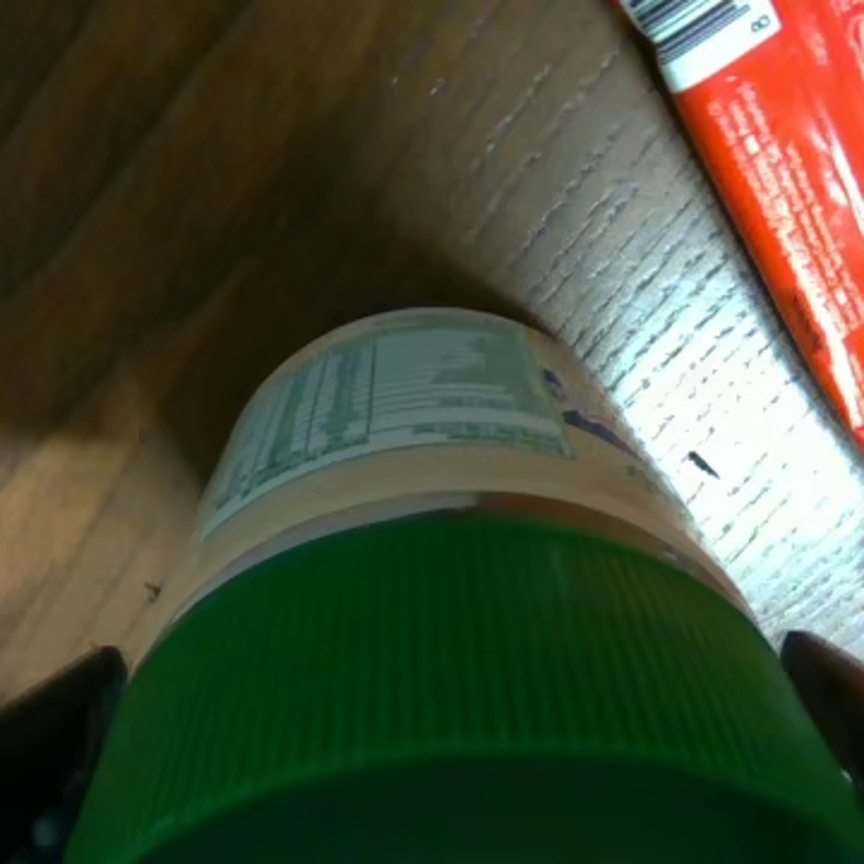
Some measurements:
What's the along-axis gap between the gripper tips and the red packet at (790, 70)? A rough figure will do.

Roughly 0.03 metres.

What's the left-right and up-down distance between where the gripper is pointing and the red packet? A rough figure will do.

Right 0.04 metres, up 0.07 metres.

